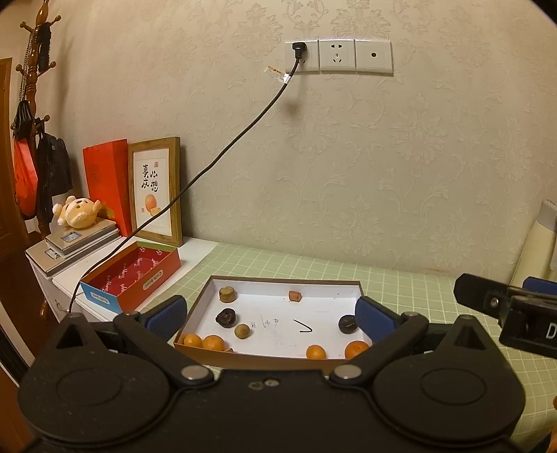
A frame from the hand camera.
the surface at (238, 269) depth (from camera) ... 66.4 centimetres.
which nearer the surface at (295, 316) or the surface at (103, 348) ... The surface at (103, 348).
farthest of the surface at (173, 231) and the surface at (260, 358) ... The surface at (173, 231).
sensor-to-surface at (430, 157) distance ... 51.2 centimetres.
the surface at (333, 183) camera range ... 63.1 centimetres.
